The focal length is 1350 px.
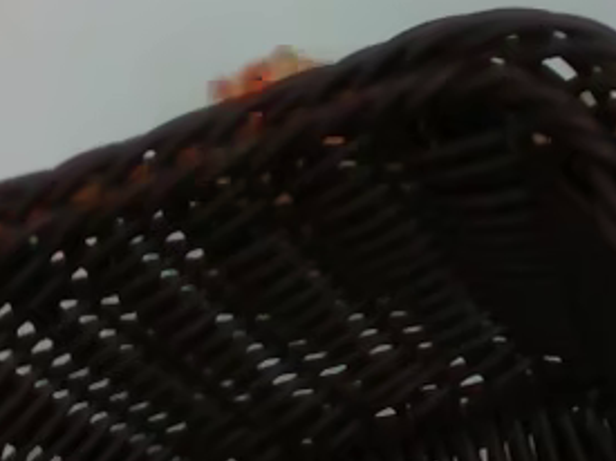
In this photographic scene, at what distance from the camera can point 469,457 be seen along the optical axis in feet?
1.186

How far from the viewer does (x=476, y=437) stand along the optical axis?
0.363 m

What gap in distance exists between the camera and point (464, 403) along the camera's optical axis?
36.9 centimetres

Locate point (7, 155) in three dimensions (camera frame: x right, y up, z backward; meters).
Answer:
(-0.099, 0.025, -0.464)

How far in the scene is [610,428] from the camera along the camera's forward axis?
1.152 feet

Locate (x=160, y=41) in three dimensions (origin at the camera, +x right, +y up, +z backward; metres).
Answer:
(-0.049, 0.064, -0.466)

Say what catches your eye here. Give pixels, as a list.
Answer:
- bread (267, 72)

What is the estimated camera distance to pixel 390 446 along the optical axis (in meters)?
0.372

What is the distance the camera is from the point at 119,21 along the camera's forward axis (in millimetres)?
473

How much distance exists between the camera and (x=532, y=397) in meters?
0.362

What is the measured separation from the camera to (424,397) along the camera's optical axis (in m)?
0.372

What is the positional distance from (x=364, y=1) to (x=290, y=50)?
29 mm
